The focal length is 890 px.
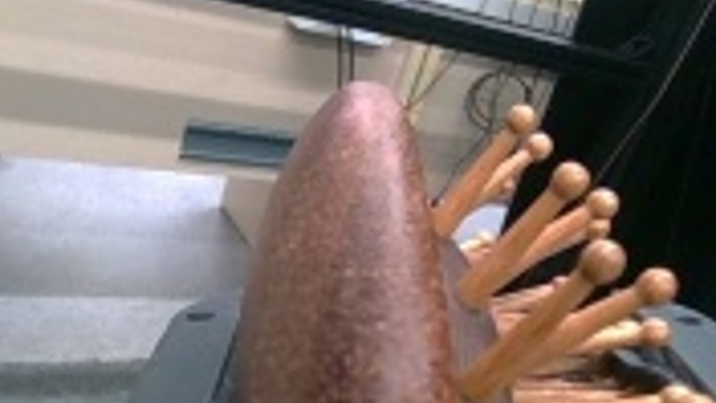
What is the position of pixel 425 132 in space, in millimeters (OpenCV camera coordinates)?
(120, -119, 1620)

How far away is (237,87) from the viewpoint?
1.421 metres

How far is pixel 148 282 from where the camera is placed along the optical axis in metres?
1.724

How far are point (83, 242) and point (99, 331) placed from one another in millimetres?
317

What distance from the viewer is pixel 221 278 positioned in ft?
6.022

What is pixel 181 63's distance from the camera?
4.460 feet

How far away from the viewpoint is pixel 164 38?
1329 millimetres

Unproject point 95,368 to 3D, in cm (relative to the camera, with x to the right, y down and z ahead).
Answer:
(-43.5, 27.8, 143.7)

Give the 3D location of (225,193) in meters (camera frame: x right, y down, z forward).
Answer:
(-0.315, -0.014, 2.124)

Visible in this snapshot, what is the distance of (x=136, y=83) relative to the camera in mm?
1346

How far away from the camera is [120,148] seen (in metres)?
1.391

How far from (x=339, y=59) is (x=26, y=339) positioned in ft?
2.273

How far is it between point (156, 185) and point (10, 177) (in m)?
0.338

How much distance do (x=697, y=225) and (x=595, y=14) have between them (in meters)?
0.377

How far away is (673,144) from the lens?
4.395ft

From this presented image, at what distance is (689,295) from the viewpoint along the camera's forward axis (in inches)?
57.43
